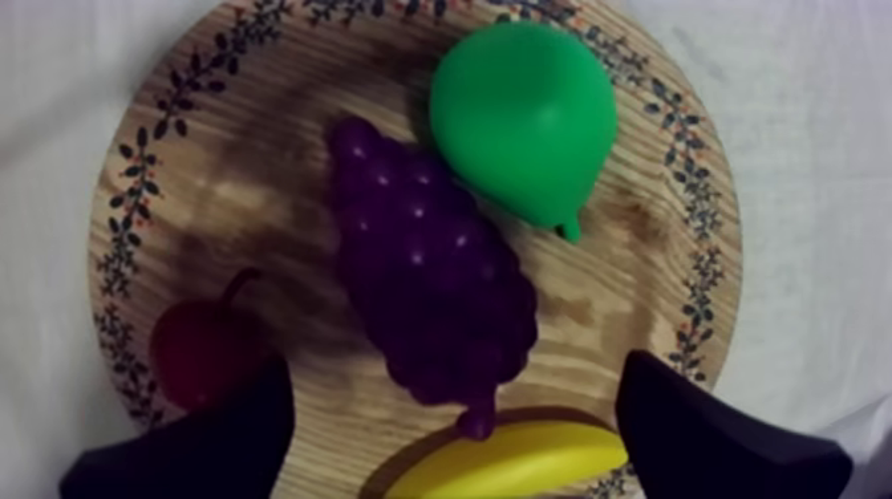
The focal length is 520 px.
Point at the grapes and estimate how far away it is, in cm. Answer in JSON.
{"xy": [432, 272], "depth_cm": 17.8}
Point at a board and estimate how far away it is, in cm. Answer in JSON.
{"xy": [159, 199], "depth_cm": 20.6}
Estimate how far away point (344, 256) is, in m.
0.182
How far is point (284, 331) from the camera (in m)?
0.229
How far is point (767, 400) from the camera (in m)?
0.270
